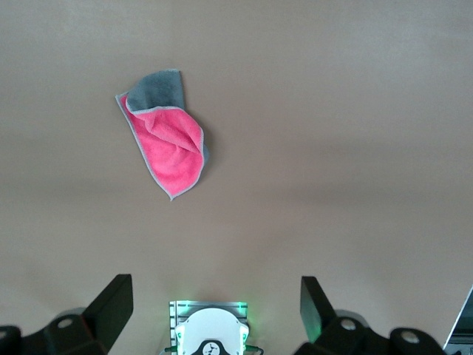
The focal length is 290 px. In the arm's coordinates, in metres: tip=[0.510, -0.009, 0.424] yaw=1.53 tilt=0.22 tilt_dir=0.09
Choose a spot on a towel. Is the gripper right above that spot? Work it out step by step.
Towel: pixel (168, 134)
Going straight down, the gripper lands at: (224, 137)
Offset right in the picture ≈ -0.101 m
Offset up in the picture ≈ 0.014 m
Picture right, in the arm's axes = (cos(yaw), sin(yaw)) = (cos(1.53), sin(1.53)) = (0.041, 0.999)
Picture up, in the arm's axes = (-sin(yaw), cos(yaw)) = (-0.999, 0.041)
Move = offset right · picture right + offset up · picture up = -0.101 · (0.041, 0.999) + 0.014 · (-0.999, 0.041) = (-0.018, -0.100) m
Target = tip + move = (0.510, -0.009) + (-0.018, -0.100) = (0.492, -0.109) m
Distance to move = √((-0.018)² + (-0.100)²) = 0.102 m
Lined up (within 0.02 m)? 0.102 ≥ 0.02, so no
